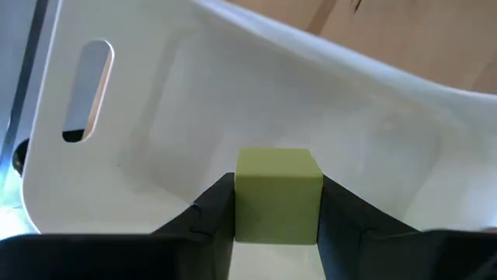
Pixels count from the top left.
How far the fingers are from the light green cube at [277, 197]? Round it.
1 inch
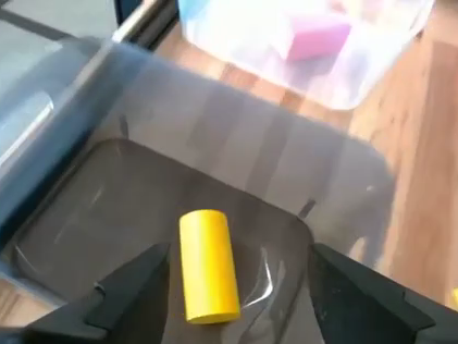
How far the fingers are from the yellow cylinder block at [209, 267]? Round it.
3 inches
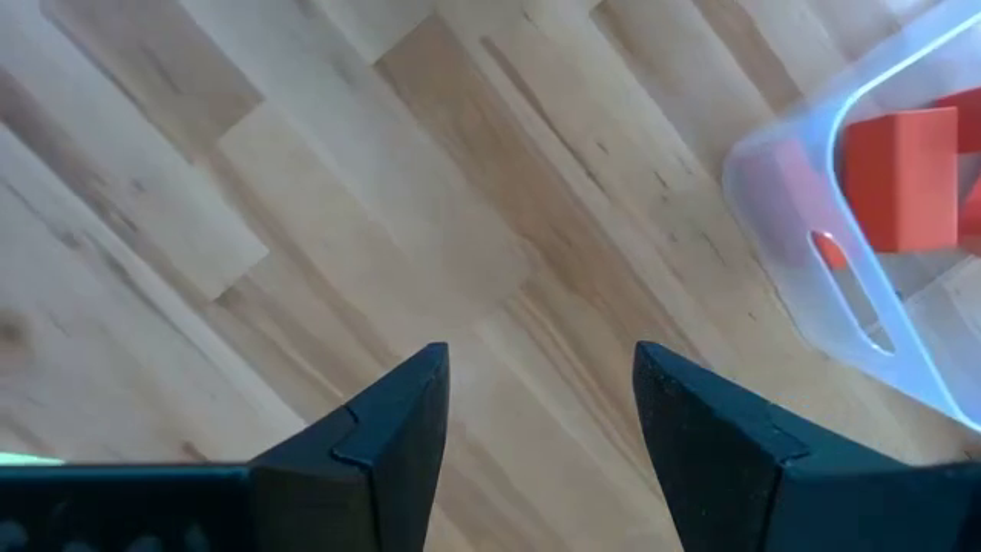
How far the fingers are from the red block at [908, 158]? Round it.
8 inches
